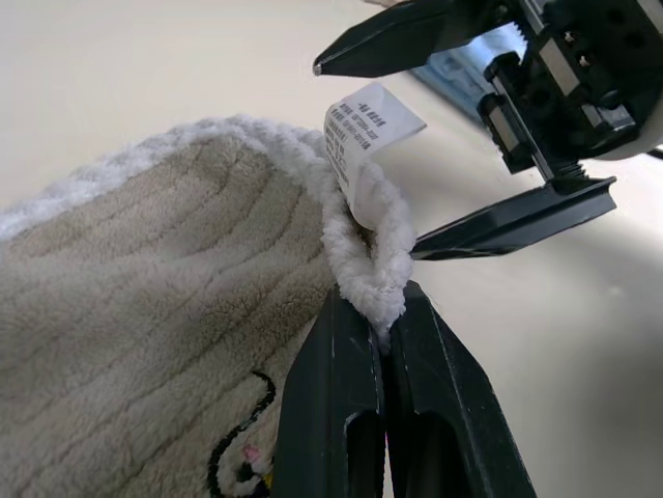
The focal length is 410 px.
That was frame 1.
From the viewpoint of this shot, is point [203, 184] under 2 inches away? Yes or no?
No.
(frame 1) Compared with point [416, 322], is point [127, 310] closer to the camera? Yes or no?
No.
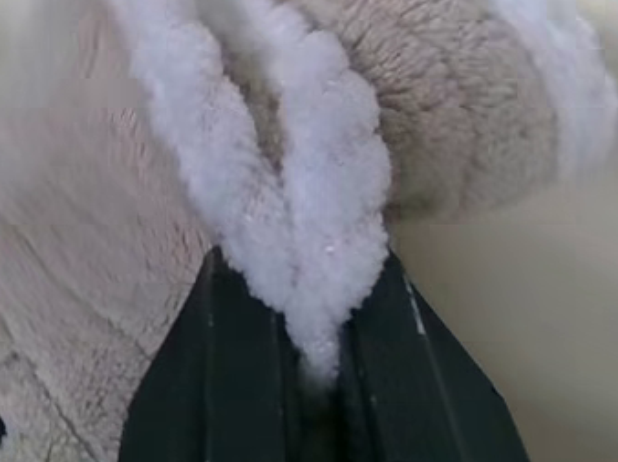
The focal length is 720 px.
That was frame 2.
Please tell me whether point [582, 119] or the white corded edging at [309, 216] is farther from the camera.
That would be point [582, 119].
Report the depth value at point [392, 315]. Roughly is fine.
I'd estimate 3 inches.
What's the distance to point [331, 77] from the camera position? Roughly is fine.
About 3 inches.
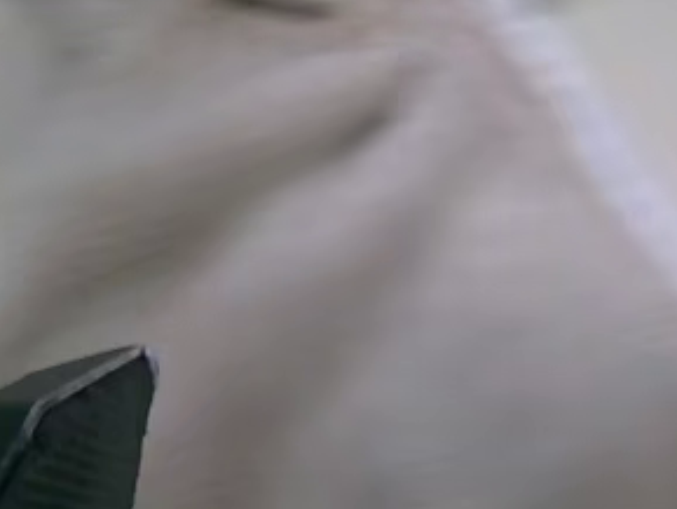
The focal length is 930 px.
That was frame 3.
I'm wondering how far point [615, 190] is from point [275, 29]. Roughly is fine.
That's roughly 4 inches.
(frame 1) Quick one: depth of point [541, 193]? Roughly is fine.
I'd estimate 5 inches.
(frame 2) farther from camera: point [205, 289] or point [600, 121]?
That would be point [600, 121].
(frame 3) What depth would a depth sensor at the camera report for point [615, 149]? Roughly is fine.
It's about 9 inches away.
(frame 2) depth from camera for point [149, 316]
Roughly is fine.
4 inches or so.
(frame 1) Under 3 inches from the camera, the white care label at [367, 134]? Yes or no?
No.
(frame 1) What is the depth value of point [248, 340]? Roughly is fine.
Close to 4 inches.
